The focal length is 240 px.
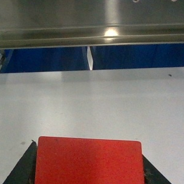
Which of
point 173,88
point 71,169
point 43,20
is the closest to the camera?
point 71,169

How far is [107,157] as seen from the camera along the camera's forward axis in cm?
8.0

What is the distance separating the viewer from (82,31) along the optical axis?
39.5cm

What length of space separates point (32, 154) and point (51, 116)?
32.3cm

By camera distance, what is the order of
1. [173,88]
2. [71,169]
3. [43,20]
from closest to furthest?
[71,169] → [43,20] → [173,88]

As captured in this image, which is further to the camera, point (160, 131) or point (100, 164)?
point (160, 131)

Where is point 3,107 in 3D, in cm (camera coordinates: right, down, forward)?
(-15.2, 2.7, 40.7)

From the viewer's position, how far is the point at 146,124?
399 mm

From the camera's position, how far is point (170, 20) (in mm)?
402

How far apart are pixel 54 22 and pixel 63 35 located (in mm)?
27

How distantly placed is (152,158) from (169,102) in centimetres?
12.4

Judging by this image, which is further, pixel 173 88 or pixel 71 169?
pixel 173 88

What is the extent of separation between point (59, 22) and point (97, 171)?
337 millimetres

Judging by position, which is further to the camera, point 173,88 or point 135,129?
point 173,88

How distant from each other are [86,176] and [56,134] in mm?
300

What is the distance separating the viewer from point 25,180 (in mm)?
69

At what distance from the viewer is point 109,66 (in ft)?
2.618

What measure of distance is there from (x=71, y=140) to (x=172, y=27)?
375 millimetres

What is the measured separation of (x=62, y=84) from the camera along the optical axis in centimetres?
45.9

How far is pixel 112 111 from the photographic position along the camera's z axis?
16.39 inches

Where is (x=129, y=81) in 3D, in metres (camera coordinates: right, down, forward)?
(0.071, -0.019, 0.475)

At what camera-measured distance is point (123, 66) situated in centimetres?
77.8

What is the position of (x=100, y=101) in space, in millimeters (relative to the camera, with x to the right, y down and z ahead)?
(15, 17, 431)
